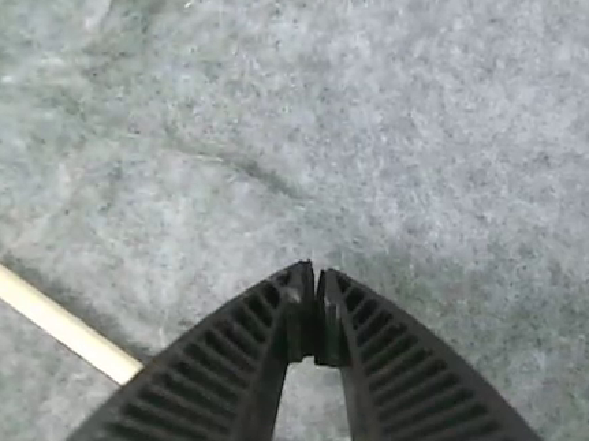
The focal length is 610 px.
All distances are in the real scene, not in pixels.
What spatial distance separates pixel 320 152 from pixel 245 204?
0.02 meters

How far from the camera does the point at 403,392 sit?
0.09 meters

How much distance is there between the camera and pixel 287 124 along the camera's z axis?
0.15 m

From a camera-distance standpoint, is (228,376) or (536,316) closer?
(228,376)

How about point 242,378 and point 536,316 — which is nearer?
point 242,378

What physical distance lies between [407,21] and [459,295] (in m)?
0.07

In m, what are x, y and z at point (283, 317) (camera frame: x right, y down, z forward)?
(-0.002, 0.018, 0.116)

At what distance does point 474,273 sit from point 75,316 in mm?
92

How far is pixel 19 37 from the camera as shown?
160mm

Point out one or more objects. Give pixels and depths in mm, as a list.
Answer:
- chopstick [21,292]: 149 mm

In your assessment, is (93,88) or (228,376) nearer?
(228,376)

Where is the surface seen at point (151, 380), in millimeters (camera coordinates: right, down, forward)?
(-21, 24, 98)

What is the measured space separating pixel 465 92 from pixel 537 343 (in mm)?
61

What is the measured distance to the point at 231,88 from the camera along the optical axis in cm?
15.4

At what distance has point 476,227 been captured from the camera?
5.57 inches

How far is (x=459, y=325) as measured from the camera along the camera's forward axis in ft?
0.45

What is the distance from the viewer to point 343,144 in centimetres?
14.8

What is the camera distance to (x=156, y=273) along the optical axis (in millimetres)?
148
